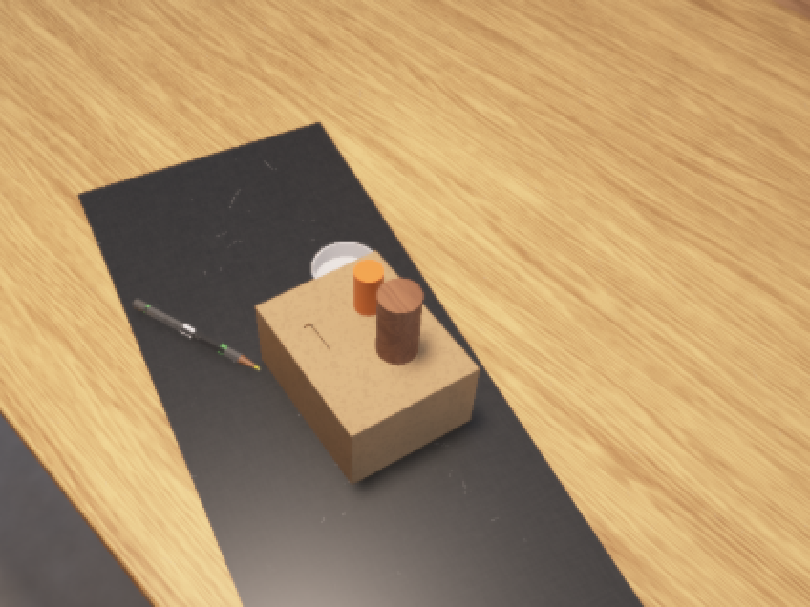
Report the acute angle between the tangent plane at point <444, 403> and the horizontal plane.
about 90°
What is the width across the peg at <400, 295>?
about 35 mm
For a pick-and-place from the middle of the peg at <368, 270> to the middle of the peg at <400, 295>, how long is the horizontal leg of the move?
about 51 mm
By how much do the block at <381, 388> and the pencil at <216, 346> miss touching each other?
about 8 mm
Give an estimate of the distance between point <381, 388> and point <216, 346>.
about 185 mm
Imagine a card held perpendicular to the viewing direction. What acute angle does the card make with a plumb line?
about 50°
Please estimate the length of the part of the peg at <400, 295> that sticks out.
about 65 mm
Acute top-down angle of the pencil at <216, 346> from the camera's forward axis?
about 62°
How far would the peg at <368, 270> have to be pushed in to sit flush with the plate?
about 43 mm
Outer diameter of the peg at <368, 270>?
about 25 mm
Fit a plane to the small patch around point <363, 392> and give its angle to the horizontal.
about 0°
